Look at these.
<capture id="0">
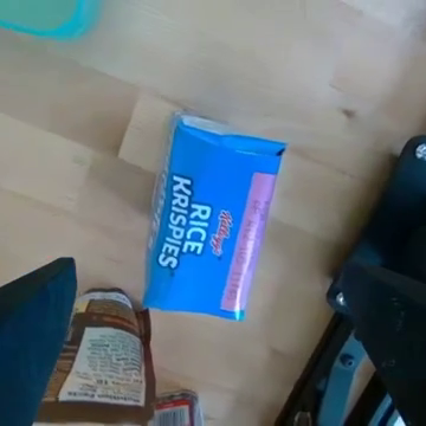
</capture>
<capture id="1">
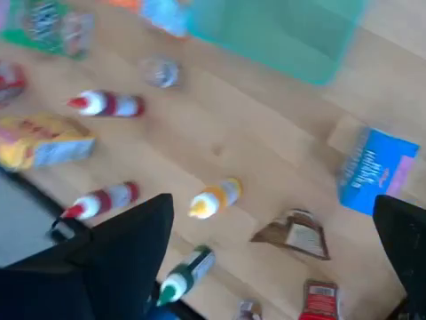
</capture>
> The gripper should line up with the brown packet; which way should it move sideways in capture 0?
left
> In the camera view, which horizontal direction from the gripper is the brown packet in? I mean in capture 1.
right
